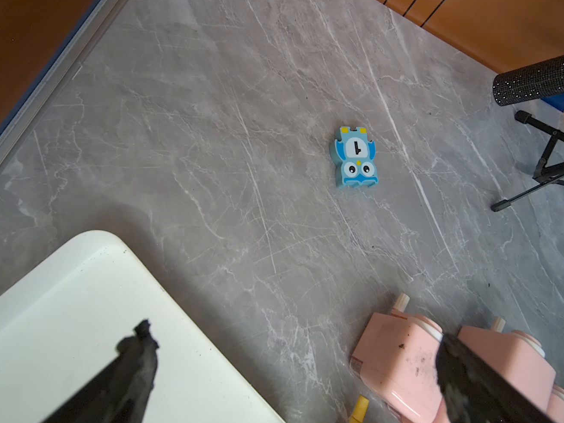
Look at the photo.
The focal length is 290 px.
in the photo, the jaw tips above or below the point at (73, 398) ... above
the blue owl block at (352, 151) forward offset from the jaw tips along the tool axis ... 26.8 cm
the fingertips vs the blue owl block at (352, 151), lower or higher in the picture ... lower
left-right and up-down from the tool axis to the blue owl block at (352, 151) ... 6.3 cm to the right / 3.3 cm down
